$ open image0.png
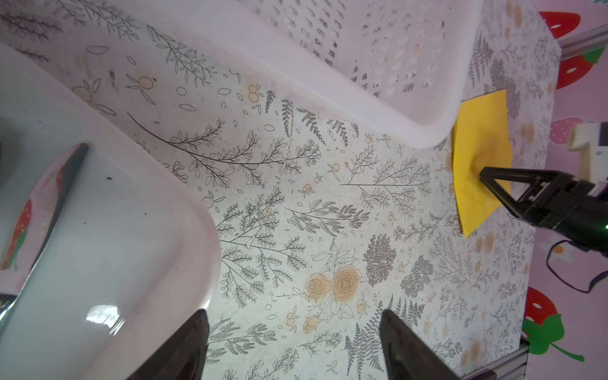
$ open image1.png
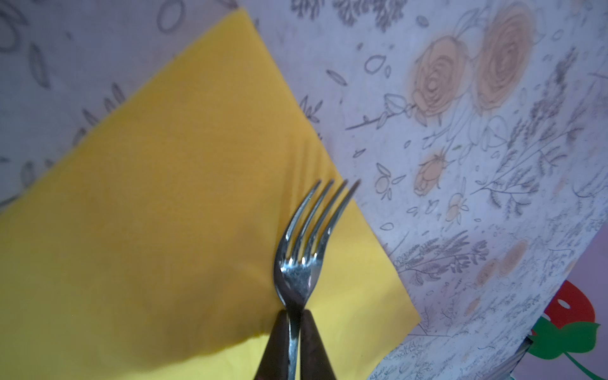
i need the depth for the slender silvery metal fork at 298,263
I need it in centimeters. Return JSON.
{"result_cm": 8.5}
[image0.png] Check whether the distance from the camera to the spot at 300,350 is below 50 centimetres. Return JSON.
{"result": true}
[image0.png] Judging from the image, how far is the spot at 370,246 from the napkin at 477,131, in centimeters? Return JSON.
{"result_cm": 29.0}
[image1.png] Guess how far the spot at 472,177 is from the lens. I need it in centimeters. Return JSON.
{"result_cm": 12.1}
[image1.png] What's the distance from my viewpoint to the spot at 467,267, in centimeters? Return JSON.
{"result_cm": 16.3}
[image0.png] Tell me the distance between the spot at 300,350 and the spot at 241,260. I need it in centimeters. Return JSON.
{"result_cm": 12.0}
